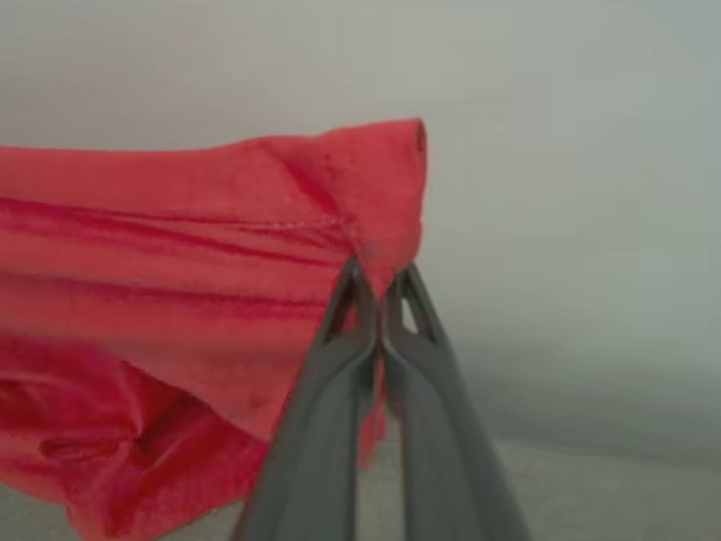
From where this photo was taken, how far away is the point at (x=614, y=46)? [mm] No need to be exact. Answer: Along the camera's viewing axis, the point at (x=614, y=46) is 197 mm out.
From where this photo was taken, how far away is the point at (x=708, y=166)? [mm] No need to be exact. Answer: Along the camera's viewing axis, the point at (x=708, y=166) is 231 mm out.
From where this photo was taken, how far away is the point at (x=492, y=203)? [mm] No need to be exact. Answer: Along the camera's viewing axis, the point at (x=492, y=203) is 265 mm out.
